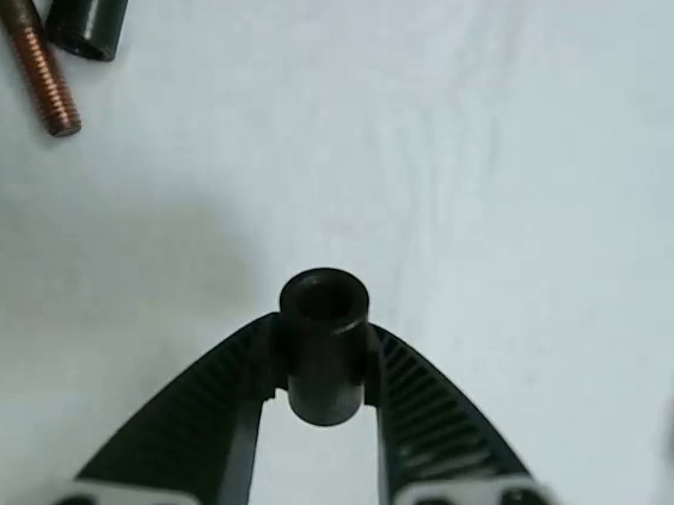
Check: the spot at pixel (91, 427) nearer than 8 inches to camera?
yes
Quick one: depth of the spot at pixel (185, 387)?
~4.2 inches
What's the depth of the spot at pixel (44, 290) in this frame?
~6.0 inches
